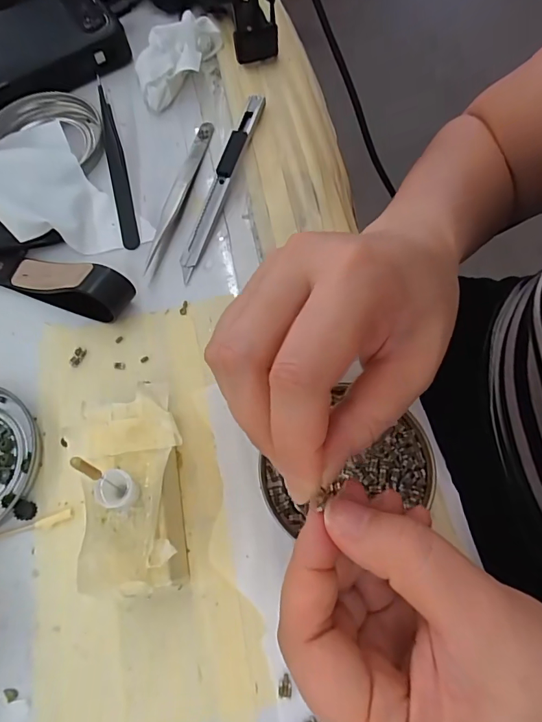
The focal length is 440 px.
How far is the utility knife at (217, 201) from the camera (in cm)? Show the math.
Opposite edges: (257, 95), (183, 279)
Physical size parallel to the image plane ≈ 12.2 cm
Apparent size = sqrt((257 - 183)^2 + (279 - 95)^2) = 198 px
Depth = focal length * physical size / apparent size = 440 * 12.2 / 198 = 27.1 cm
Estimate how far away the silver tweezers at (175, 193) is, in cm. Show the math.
Opposite edges: (208, 122), (145, 276)
Physical size parallel to the image plane ≈ 10.4 cm
Apparent size = sqrt((208 - 145)^2 + (276 - 122)^2) = 166 px
Depth = focal length * physical size / apparent size = 440 * 10.4 / 166 = 27.6 cm
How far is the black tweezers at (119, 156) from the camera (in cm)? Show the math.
Opposite edges: (100, 78), (133, 250)
Physical size parallel to the image plane ≈ 11.2 cm
Apparent size = sqrt((133 - 100)^2 + (250 - 78)^2) = 175 px
Depth = focal length * physical size / apparent size = 440 * 11.2 / 175 = 28.2 cm
